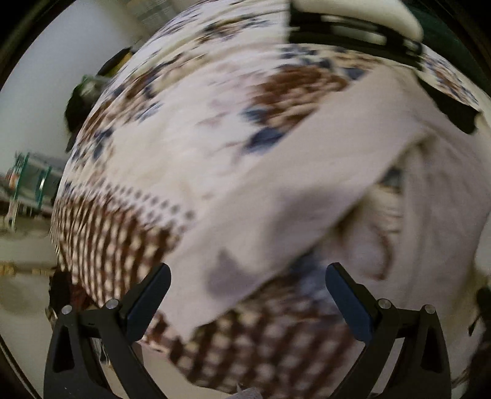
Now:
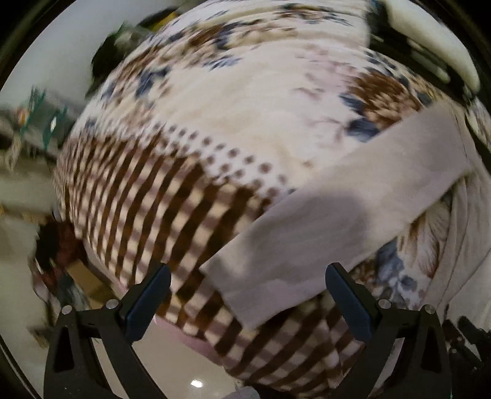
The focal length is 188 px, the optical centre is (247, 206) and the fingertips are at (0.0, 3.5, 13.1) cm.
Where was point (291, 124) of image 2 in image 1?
[195, 160]
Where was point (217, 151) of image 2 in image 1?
[144, 202]
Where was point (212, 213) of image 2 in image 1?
[146, 253]
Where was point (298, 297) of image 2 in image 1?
[214, 314]
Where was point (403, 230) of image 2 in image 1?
[321, 237]
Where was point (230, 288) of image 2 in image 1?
[166, 310]
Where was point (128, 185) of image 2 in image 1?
[97, 237]
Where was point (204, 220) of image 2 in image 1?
[142, 259]
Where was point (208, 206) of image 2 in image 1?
[143, 248]
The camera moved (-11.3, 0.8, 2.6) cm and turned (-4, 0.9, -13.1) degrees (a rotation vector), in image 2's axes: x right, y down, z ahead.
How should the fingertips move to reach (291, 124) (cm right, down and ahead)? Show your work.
Match in image 1: (195, 160)
Lens distortion: too large to triangulate
Depth ≈ 21.3 cm
Right of the camera ≈ 5.5 cm
Down from the camera ≈ -10.2 cm
From the fingertips = (right, down, depth) - fingertips = (5.5, -10.2, 21.3) - (0.0, 3.5, 13.1) = (5.5, -13.7, 8.2) cm
Between the fingers? no
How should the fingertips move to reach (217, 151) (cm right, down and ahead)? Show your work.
Match in image 1: (144, 202)
Lens distortion: too large to triangulate
Depth ≈ 21.8 cm
Right of the camera ≈ -3.7 cm
Down from the camera ≈ -6.6 cm
From the fingertips = (right, down, depth) - fingertips = (-3.7, -6.6, 21.8) - (0.0, 3.5, 13.1) = (-3.7, -10.1, 8.7) cm
Between the fingers? no
